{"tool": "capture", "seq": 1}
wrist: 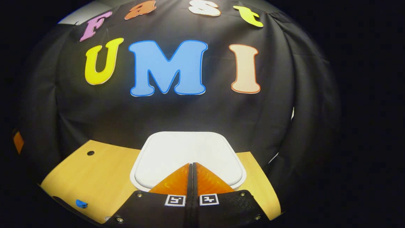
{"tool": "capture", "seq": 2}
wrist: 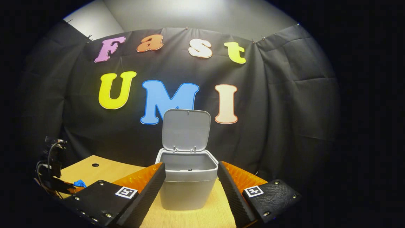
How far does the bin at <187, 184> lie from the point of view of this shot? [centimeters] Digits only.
26.2
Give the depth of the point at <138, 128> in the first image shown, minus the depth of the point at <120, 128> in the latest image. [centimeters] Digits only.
-7.5
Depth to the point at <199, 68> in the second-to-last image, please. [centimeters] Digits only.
45.0
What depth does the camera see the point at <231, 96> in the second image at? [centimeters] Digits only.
74.0
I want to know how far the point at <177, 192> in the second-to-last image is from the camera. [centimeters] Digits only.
7.4
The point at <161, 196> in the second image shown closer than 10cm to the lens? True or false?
false
